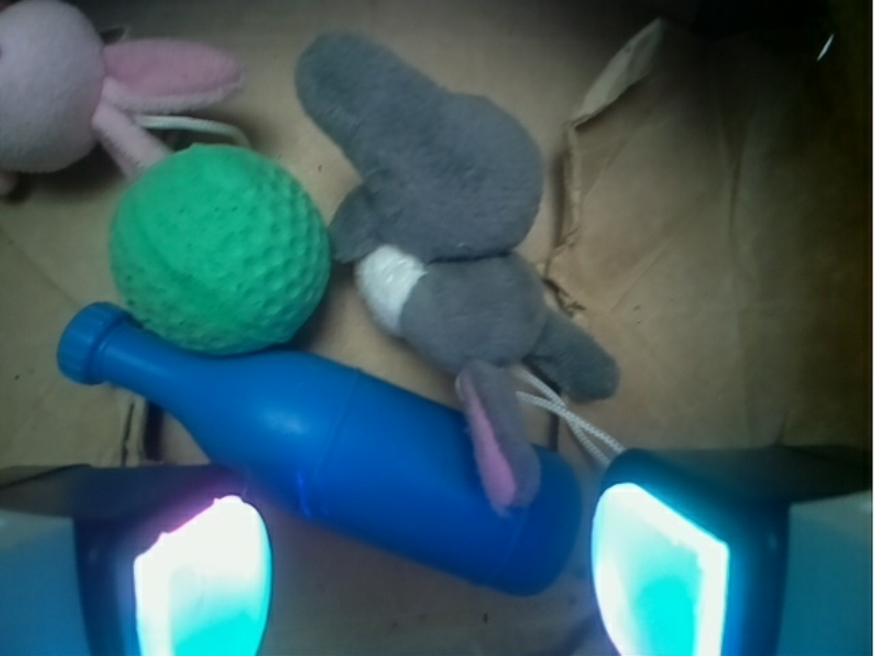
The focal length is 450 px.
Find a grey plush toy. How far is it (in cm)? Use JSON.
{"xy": [437, 204], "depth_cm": 8.3}
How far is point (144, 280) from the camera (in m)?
0.077
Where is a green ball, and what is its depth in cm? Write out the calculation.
Location: (220, 249)
Opposite edges: (108, 249), (329, 249)
Size in pixels = 329 − 108 = 221 px
True size ≈ 4.1 cm
Distance = focal length × true size / size in pixels = 450 × 4.1 / 221 = 8.3 cm
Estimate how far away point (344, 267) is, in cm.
11.3
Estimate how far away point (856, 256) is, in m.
0.103
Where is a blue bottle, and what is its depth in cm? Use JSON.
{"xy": [342, 446], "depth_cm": 8.4}
